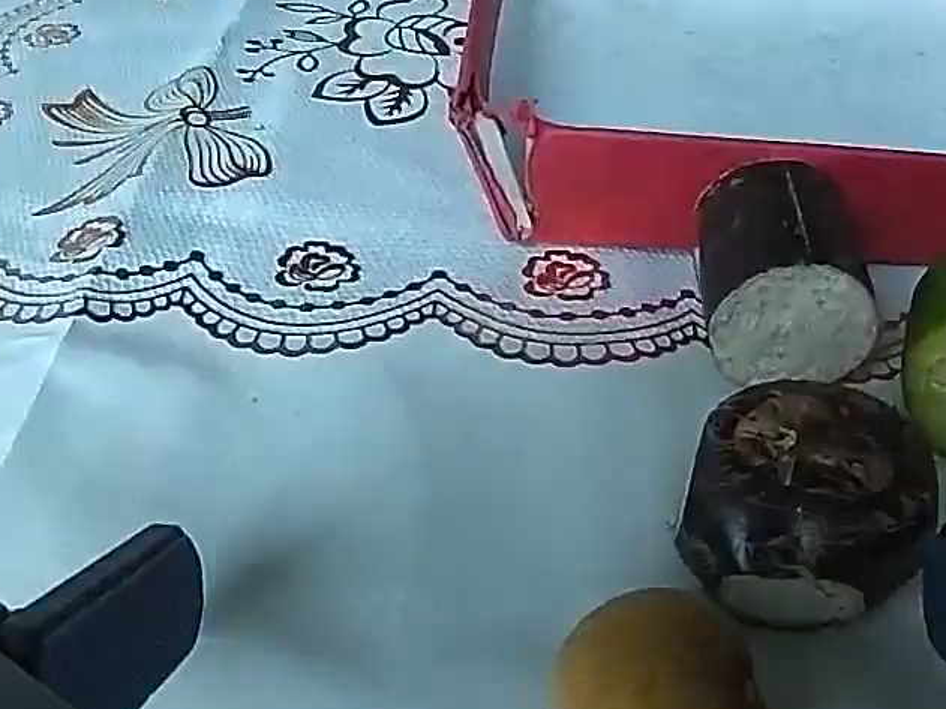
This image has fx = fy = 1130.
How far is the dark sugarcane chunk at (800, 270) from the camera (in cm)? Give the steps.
Physical span ≈ 3.0 cm
Edge pixels: (699, 287), (863, 260)
Span in the image = √((863 - 699)² + (287 - 260)²) = 166 px
Distance from the camera = focal length × physical span / span in the image = 1130 × 3.0 / 166 = 20.4 cm
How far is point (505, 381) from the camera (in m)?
0.207
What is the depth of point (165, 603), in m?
0.122
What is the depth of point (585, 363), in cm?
21.3
